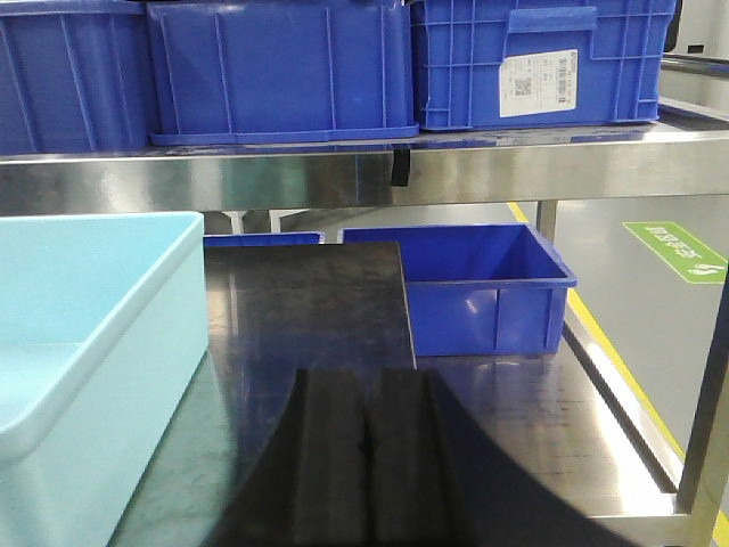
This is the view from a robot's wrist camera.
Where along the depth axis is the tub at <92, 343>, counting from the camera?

9.4in.

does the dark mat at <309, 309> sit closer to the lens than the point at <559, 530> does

No.

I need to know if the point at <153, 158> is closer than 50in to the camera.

Yes.

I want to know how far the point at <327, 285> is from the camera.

20.8in.

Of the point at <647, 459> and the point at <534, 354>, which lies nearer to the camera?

The point at <647, 459>.

